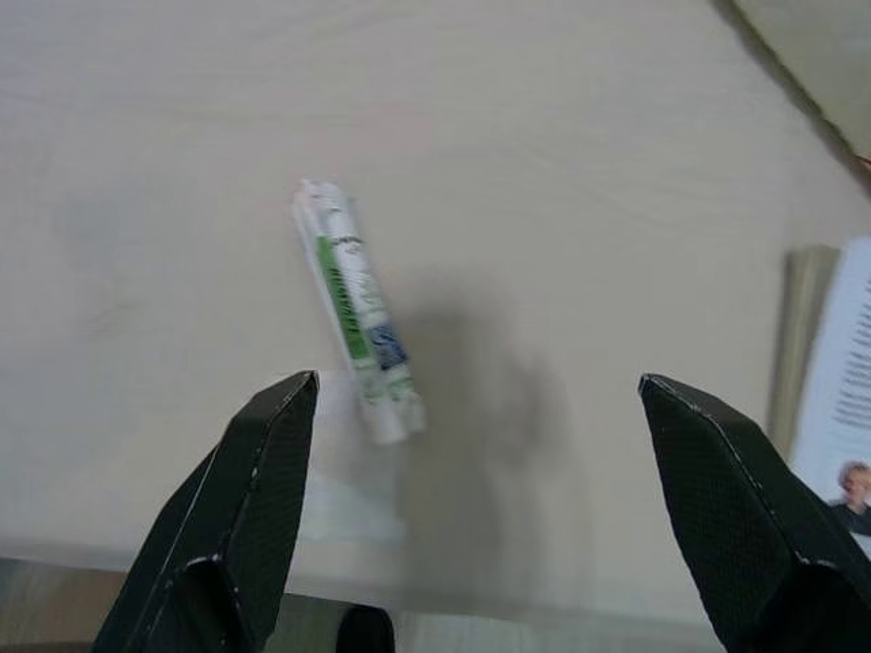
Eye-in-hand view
<question>I'd like the distance from the camera to the booklet at (837, 410).</question>
<answer>0.252m or so.</answer>
<question>Let's figure out how wide the tube at (357, 309) is.</question>
<answer>I'd say 0.028m.</answer>
<question>What does the tube at (357, 309) measure lengthwise?</question>
<answer>Approximately 0.146m.</answer>
<question>How far does the tube at (357, 309) sit from the booklet at (837, 410)?</question>
<answer>Around 0.229m, point to point.</answer>
